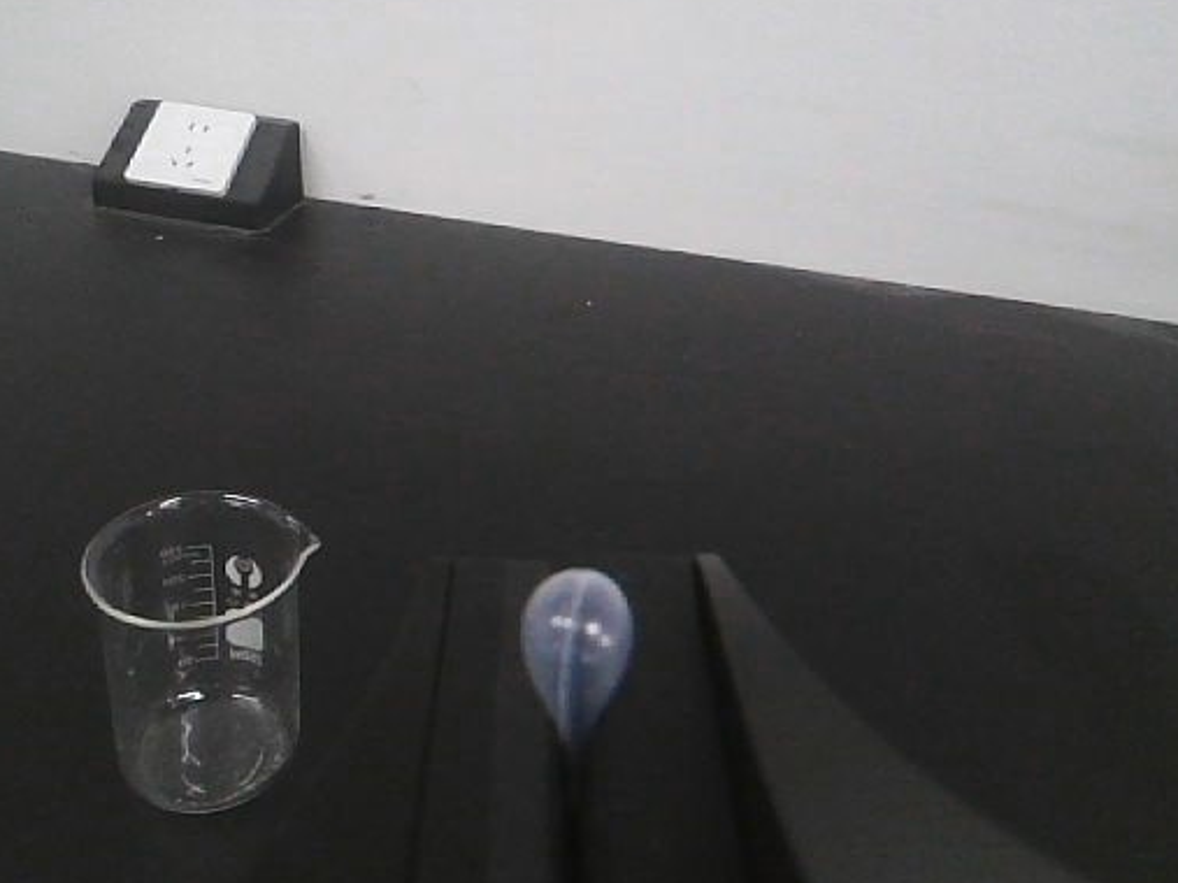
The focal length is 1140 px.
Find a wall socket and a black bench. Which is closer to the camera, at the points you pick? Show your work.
Wall socket: at (203, 159), depth ≈ 93.9 cm
Black bench: at (872, 470), depth ≈ 67.9 cm
Compare the depths: 67.9 < 93.9
Closer to the camera: black bench
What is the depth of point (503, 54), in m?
0.907
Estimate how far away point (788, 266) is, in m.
0.945
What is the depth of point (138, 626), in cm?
37.7
